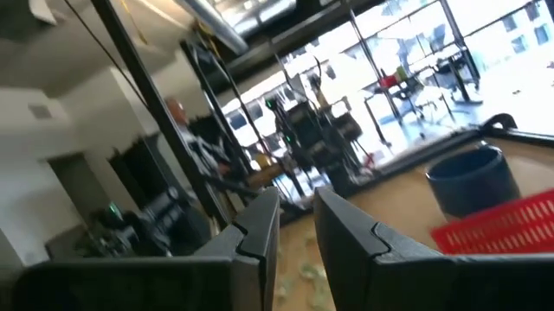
To face the red basket at (511,229) head-on, the hand should translate 10.5 inches right and 5.6 inches down.
Measured sideways from the fingers, the position of the dark blue mug at (470,178) is 10.0 inches right.
The dark blue mug at (470,178) lies ahead of the gripper tips, along the gripper axis, by 9.7 inches.
Along the camera's viewing axis, the red basket at (511,229) is 13.0 inches out.
